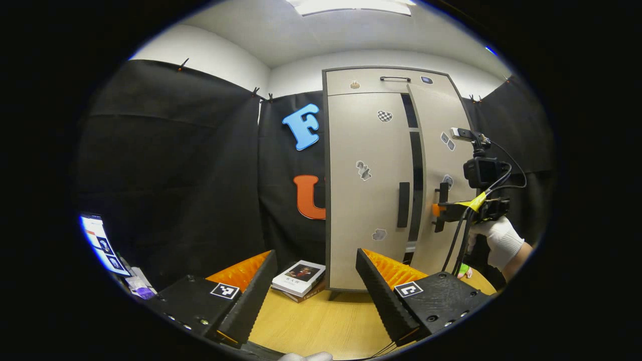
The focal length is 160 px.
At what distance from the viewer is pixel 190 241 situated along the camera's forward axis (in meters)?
0.56

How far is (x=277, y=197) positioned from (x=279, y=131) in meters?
0.50

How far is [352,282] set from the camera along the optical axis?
441 mm

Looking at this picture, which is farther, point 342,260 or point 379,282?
point 342,260

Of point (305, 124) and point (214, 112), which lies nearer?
point (214, 112)

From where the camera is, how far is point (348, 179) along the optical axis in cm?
44.2

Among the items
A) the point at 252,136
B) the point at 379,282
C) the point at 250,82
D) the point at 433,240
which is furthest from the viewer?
the point at 250,82

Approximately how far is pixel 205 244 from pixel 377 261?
878mm

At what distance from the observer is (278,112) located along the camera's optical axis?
1015 millimetres

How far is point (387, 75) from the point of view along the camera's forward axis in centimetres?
40.2

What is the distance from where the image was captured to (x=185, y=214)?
1.877 feet

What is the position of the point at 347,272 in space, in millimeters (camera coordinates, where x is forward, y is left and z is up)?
(445, -94, -331)

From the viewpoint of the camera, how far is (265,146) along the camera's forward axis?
101.7 cm

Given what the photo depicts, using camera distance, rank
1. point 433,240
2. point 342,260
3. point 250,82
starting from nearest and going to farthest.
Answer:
point 433,240 < point 342,260 < point 250,82

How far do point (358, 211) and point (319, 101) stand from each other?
2.894ft

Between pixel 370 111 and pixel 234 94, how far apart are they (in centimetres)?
86.8

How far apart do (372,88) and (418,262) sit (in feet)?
2.05

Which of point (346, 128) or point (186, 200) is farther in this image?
point (186, 200)

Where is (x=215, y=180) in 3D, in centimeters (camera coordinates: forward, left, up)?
(73.0, 55.3, 1.7)

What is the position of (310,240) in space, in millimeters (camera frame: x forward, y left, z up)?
(958, 53, -418)

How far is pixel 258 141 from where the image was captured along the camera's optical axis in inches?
40.17

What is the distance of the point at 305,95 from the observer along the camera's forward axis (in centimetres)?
97.6

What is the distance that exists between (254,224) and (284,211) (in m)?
0.23
